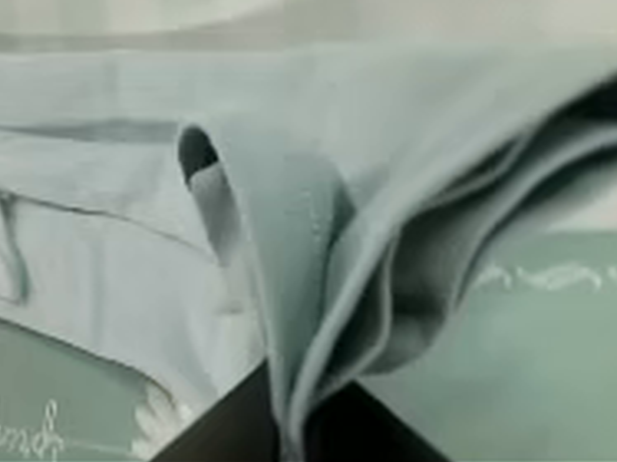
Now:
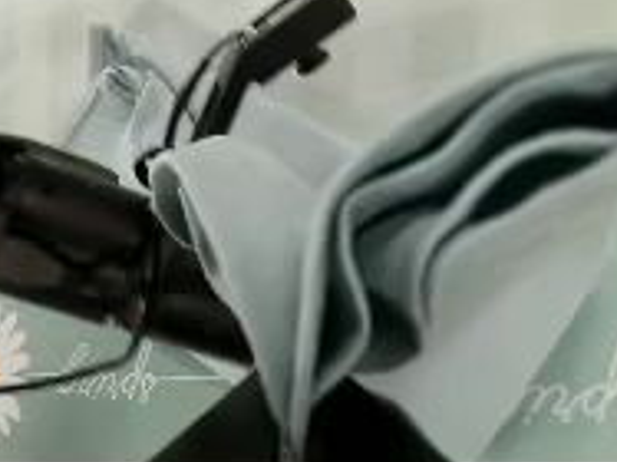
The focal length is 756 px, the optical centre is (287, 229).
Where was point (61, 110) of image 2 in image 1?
out of view
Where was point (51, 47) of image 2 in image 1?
out of view
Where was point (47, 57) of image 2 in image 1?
out of view
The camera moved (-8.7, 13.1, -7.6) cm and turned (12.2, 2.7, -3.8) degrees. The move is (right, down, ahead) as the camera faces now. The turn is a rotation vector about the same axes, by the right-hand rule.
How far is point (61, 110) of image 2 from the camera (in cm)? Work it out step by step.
In image 1: out of view, so can't triangulate
Depth ≈ 61.0 cm
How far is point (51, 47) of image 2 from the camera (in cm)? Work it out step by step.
In image 1: out of view, so can't triangulate
Depth ≈ 62.4 cm
